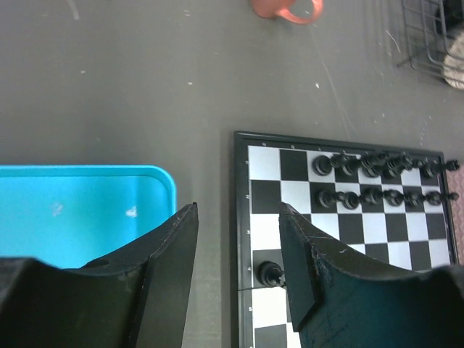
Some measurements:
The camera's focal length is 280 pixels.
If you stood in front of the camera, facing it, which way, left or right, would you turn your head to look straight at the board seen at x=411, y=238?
left

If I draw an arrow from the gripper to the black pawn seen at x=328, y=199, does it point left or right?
right

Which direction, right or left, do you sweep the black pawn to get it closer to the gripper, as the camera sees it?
left

